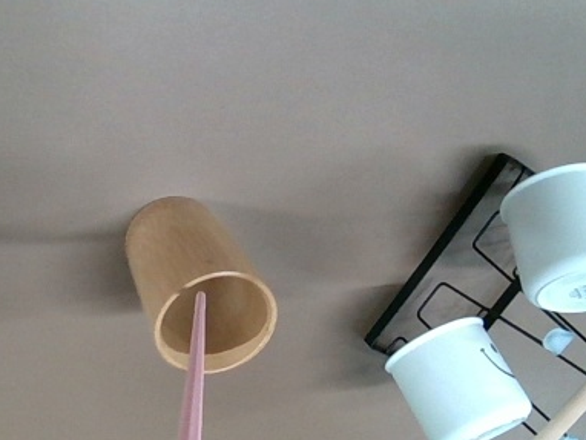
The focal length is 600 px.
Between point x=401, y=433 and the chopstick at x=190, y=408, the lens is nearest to the chopstick at x=190, y=408.
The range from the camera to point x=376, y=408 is 26.4 inches.
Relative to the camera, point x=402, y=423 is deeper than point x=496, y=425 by 9.0 inches.
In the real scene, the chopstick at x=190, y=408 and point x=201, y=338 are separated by 3.0 inches, point to point.
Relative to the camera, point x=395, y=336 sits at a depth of 24.3 inches.
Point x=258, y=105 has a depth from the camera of 18.3 inches.
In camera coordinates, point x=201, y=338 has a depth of 10.0 inches.
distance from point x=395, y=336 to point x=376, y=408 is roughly 4.3 inches
